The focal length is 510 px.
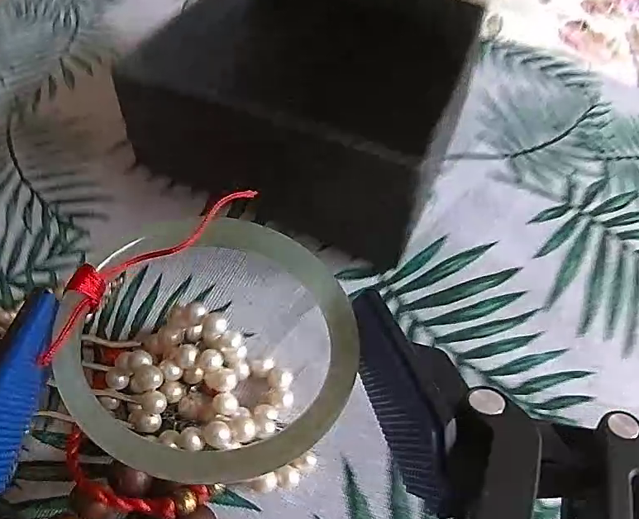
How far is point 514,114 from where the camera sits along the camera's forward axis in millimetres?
255

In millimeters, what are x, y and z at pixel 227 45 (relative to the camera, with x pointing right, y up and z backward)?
(-45, 110, -243)

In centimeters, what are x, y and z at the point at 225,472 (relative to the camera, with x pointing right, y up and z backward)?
(-1.7, -4.4, -9.7)

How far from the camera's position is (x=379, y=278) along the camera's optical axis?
0.195m

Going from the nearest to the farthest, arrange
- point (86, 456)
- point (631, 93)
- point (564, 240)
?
point (86, 456) → point (564, 240) → point (631, 93)

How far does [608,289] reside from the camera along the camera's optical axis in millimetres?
194

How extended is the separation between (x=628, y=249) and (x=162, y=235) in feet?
0.661

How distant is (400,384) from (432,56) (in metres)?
0.192

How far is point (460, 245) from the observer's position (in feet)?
0.672

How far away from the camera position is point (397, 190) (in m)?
0.158

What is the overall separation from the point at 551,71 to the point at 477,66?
0.052 m

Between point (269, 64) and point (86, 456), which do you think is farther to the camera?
point (269, 64)

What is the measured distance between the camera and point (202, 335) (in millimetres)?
154

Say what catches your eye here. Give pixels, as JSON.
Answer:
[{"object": "red cord bracelet", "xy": [126, 497]}, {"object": "pale green jade bangle", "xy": [340, 324]}]

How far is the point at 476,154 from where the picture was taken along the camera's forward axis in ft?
0.773

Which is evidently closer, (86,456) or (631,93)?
(86,456)

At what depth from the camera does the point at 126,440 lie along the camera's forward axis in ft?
0.319

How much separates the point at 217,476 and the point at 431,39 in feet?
0.713
